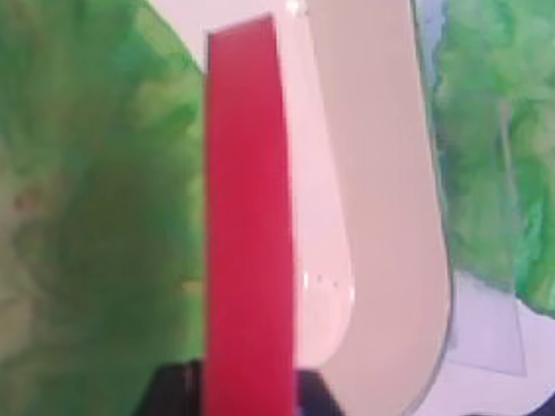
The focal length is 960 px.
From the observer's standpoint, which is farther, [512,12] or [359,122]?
[512,12]

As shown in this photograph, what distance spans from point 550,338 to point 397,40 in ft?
0.502

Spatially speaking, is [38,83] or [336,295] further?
[336,295]

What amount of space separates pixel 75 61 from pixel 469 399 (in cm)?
19.2

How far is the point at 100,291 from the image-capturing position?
167mm

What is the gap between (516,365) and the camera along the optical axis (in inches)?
10.37

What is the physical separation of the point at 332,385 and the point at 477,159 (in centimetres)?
7.1

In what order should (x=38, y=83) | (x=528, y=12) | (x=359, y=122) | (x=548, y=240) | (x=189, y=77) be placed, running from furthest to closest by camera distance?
(x=548, y=240) > (x=528, y=12) > (x=359, y=122) > (x=189, y=77) > (x=38, y=83)

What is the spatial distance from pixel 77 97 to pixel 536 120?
150 millimetres

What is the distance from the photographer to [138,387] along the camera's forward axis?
17.4 centimetres

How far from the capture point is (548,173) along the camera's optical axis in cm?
27.1

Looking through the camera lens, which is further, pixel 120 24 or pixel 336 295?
pixel 336 295

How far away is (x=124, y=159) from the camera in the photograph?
0.547ft

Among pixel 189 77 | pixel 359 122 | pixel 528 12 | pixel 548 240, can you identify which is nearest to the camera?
pixel 189 77

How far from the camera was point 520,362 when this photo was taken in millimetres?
263

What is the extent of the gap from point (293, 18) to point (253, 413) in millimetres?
156

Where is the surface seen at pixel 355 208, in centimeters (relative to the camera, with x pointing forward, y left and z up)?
(24.6, -2.0, 0.0)

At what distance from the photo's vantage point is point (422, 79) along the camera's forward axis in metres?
0.227

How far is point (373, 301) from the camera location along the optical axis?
0.250m

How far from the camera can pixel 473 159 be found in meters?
0.258

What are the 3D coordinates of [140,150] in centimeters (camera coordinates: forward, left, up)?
(16.9, 2.4, 1.0)

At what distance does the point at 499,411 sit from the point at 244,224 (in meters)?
0.250

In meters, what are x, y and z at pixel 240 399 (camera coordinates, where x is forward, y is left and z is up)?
(0.086, 0.003, -0.017)
